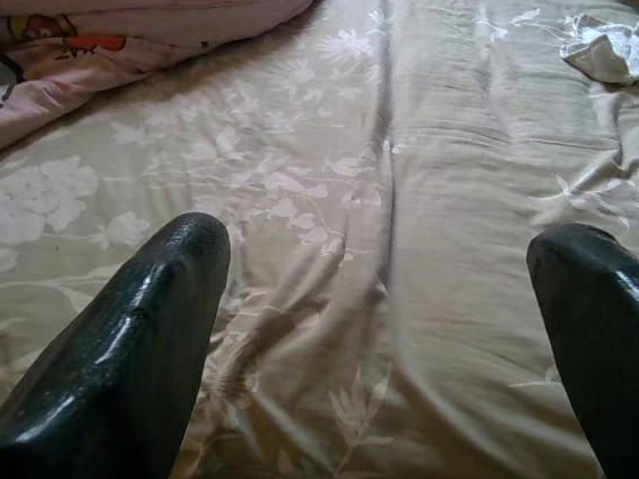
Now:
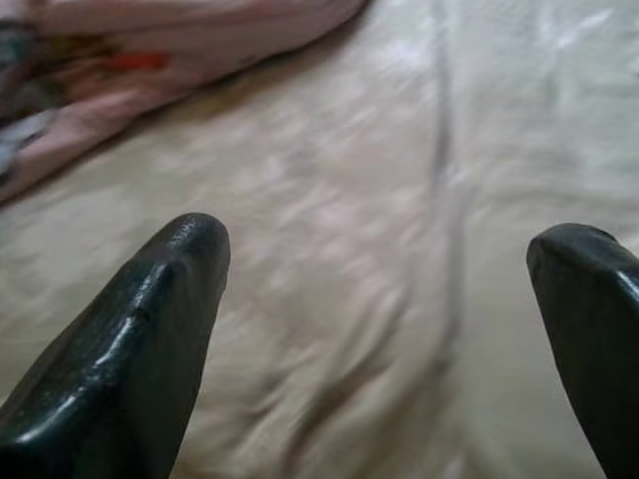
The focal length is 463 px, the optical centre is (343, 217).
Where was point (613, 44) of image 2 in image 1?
[541, 36]
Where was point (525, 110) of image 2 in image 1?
[460, 92]
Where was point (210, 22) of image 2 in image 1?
[166, 7]
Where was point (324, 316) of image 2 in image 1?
[267, 264]
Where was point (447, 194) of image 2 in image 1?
[386, 162]
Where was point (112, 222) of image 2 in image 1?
[69, 188]
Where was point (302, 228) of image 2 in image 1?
[250, 191]
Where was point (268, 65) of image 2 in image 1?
[223, 52]
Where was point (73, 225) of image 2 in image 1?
[30, 191]
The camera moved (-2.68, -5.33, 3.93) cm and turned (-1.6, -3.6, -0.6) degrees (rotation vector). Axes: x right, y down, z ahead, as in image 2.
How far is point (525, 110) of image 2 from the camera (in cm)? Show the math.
In image 1: (460, 92)
Lens distortion: small
With the camera's turn undone = (460, 92) rotated by (1.6, 3.6, 0.6) degrees = (494, 77)
Parallax in y = 77 − 110 = -33 px
Pixels from centre = 77 − 217 = -140 px
Depth = (focal length × move down − pixels from centre × move ahead) / parallax = (463 × (-5.33) − (-140) × 3.93) / (-33) = (-2467.79 − (-550.2)) / (-33) = -1917.59 / (-33) = 58.1 cm
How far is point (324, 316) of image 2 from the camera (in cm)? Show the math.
In image 1: (267, 264)
Lens distortion: small
With the camera's turn undone = (267, 264) rotated by (1.6, 3.6, 0.6) degrees = (296, 250)
Parallax in y = 250 − 316 = -66 px
Pixels from centre = 250 − 217 = 33 px
Depth = (focal length × move down − pixels from centre × move ahead) / parallax = (463 × (-5.33) − 33 × 3.93) / (-66) = (-2467.79 − 129.69) / (-66) = -2597.48 / (-66) = 39.4 cm
